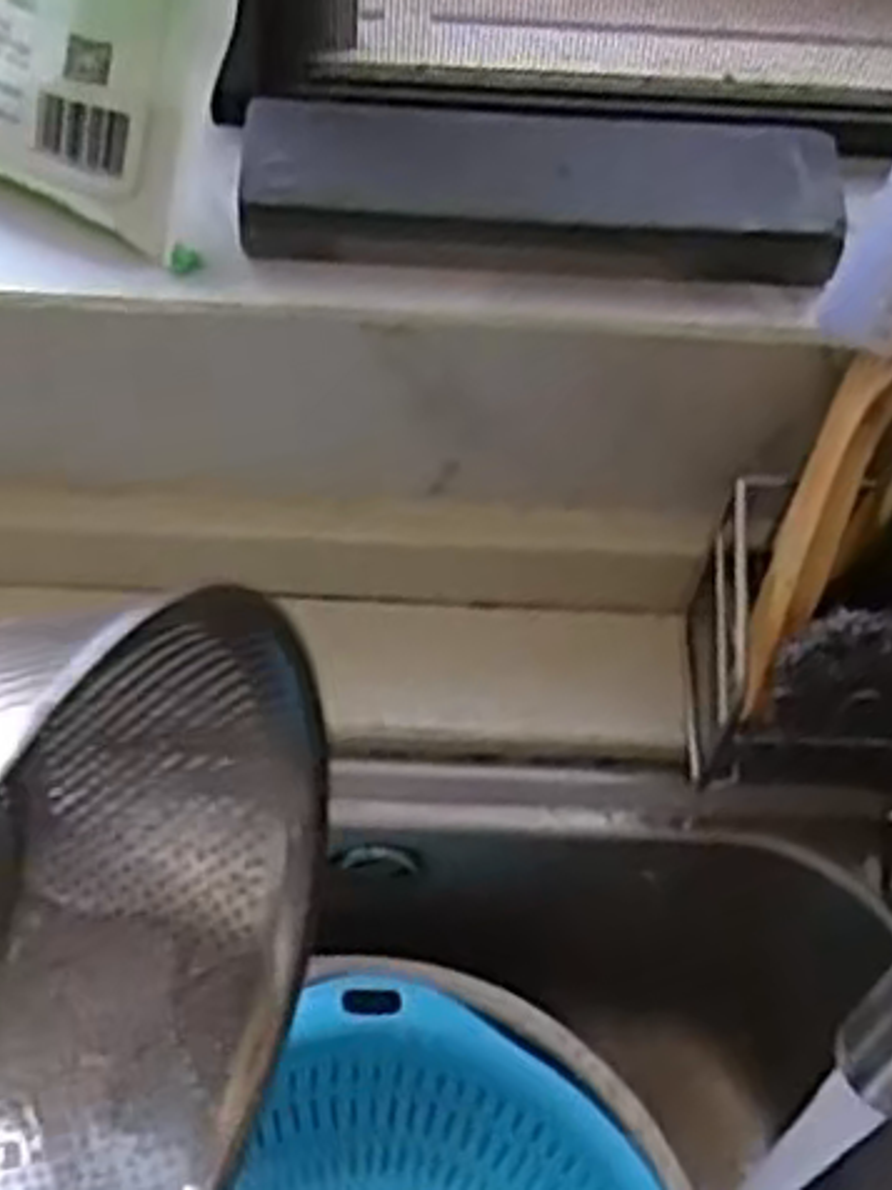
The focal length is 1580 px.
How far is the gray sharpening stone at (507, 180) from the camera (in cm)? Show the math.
Edge pixels: (237, 180), (847, 214)
True size ≈ 19.6 cm
Size in pixels = √((847 − 237)² + (214 − 180)²) = 611 px
Depth = focal length × true size ÷ size in pixels = 1580 × 19.6 ÷ 611 = 50.7 cm
